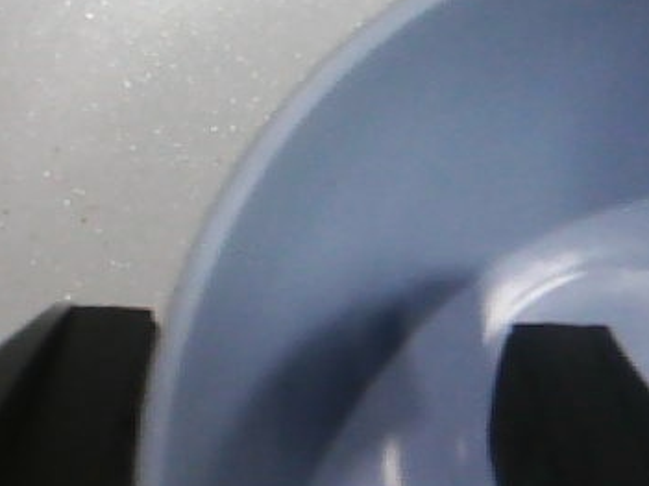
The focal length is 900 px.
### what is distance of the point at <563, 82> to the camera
124 mm

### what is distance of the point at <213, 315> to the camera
108 mm

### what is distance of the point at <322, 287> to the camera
125 mm

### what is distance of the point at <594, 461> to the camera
90 mm

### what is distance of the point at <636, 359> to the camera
145 mm

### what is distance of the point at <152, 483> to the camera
99 mm

